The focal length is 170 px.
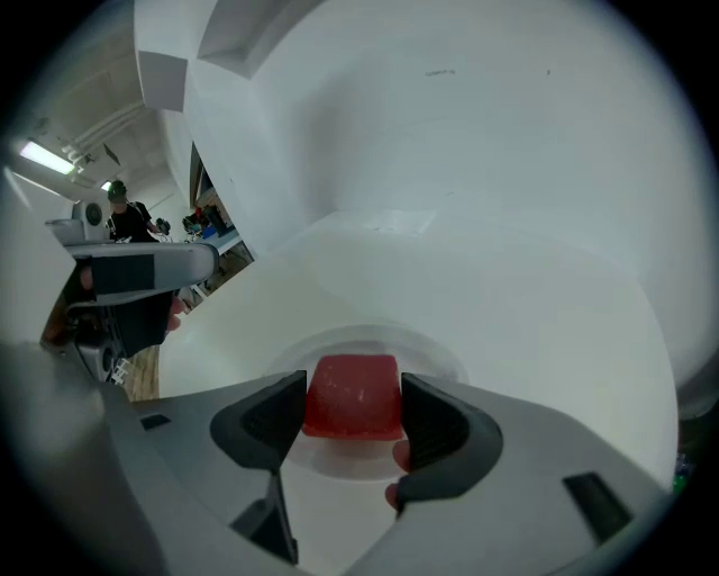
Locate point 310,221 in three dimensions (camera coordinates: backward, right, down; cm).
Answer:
(-64.3, -19.5, -27.0)

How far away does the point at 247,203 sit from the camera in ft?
1.632

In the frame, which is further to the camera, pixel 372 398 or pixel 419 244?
pixel 419 244

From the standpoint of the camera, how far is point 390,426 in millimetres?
73

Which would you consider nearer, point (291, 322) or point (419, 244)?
point (291, 322)

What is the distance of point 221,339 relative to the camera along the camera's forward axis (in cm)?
22.7

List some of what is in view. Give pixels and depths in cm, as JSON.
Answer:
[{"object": "white plate", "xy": [433, 353], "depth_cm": 14.3}]

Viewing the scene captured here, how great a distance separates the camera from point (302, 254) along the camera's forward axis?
349 millimetres

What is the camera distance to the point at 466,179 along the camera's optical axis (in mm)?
247

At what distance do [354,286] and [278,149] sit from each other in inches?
24.27

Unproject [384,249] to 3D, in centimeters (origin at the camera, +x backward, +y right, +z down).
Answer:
(-28.7, 4.4, -6.8)

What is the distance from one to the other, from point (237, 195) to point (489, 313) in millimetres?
721

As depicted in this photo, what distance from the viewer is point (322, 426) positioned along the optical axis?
75 mm

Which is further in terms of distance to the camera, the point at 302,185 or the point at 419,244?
the point at 302,185

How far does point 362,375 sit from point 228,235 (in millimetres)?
1041

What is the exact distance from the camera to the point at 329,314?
0.214 metres

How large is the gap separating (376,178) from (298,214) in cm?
41.1

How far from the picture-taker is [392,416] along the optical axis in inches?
3.02
